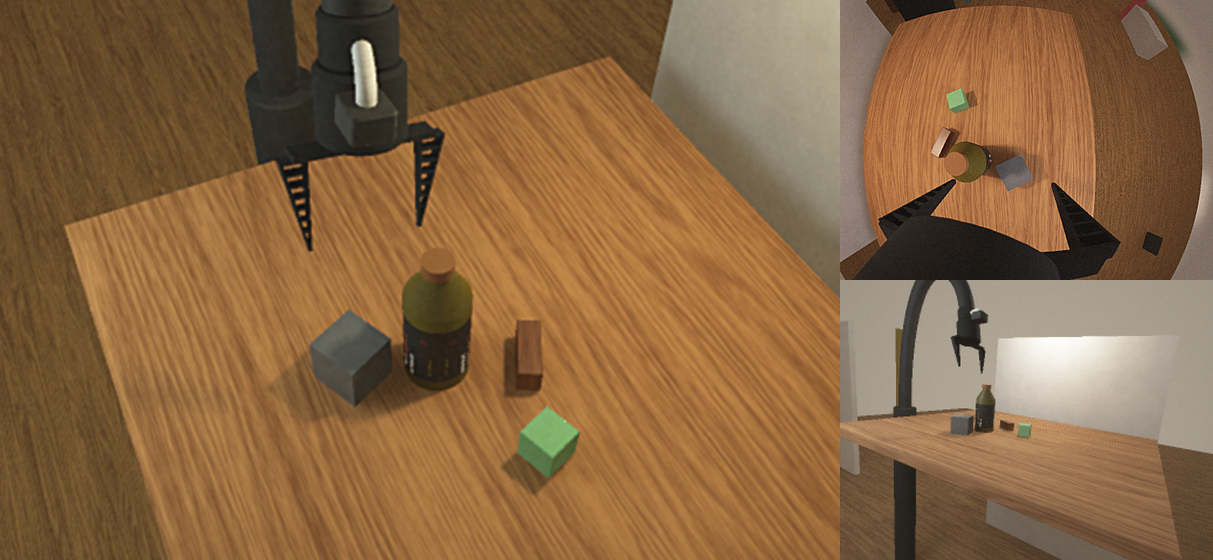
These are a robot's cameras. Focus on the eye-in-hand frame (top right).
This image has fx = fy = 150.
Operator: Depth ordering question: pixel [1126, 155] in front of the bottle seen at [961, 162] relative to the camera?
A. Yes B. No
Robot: B.
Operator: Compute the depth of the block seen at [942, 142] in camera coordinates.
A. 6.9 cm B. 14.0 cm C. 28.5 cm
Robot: C.
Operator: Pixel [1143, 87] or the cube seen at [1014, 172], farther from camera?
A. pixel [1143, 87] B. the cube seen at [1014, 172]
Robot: A.
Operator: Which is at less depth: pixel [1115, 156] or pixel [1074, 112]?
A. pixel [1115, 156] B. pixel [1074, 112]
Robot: B.
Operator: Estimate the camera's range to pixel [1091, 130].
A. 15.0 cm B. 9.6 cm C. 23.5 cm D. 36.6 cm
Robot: D.
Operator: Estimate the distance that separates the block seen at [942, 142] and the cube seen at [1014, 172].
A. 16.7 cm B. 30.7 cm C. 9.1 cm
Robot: A.
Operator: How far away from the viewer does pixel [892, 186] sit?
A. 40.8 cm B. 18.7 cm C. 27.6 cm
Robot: C.
